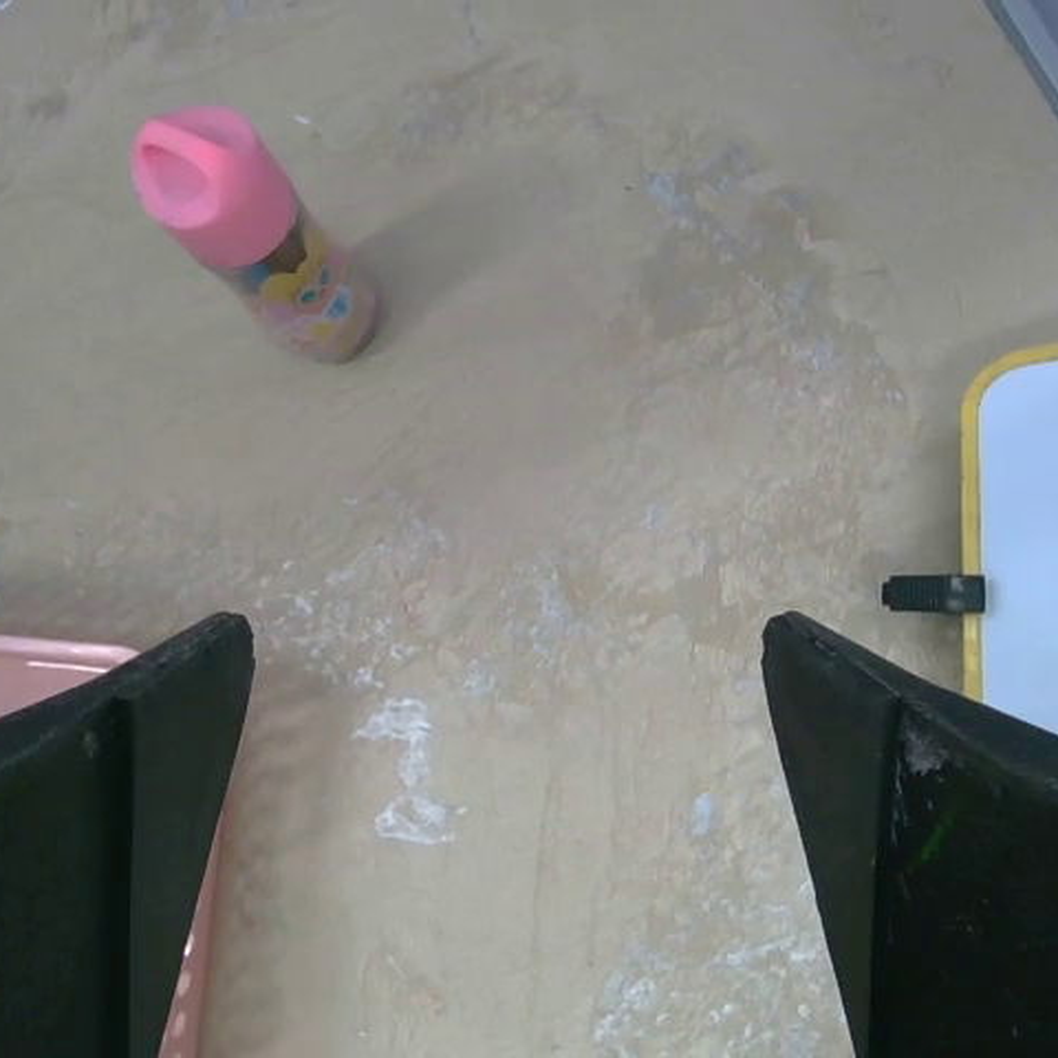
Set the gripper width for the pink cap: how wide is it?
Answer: 41mm
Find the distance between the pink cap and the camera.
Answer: 258mm
